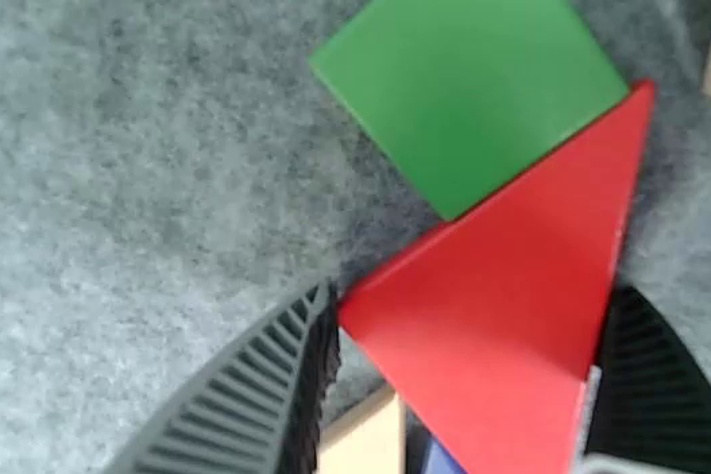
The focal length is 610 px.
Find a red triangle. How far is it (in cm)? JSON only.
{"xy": [480, 320], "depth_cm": 12.0}
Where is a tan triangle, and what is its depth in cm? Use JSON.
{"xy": [360, 458], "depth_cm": 13.6}
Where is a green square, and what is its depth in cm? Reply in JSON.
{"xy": [468, 68], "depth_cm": 10.2}
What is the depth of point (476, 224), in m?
0.113
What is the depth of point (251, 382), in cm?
9.6
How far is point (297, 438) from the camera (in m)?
0.094
